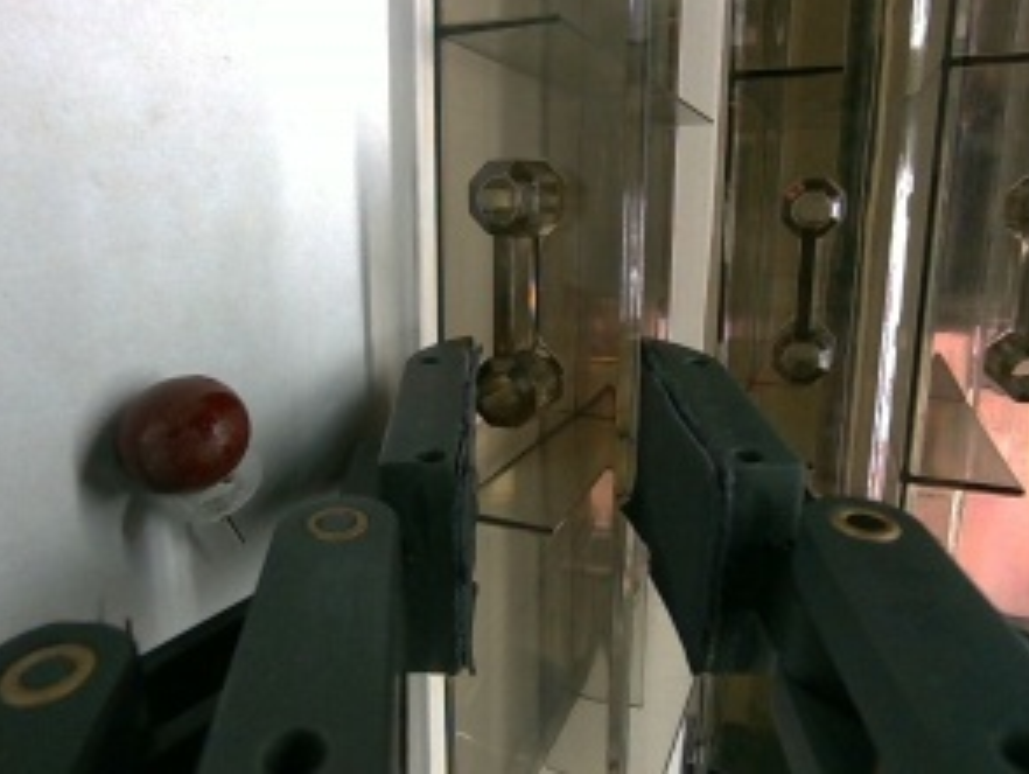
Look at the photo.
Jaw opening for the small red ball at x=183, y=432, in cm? 1.1
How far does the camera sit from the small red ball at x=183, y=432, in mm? 64
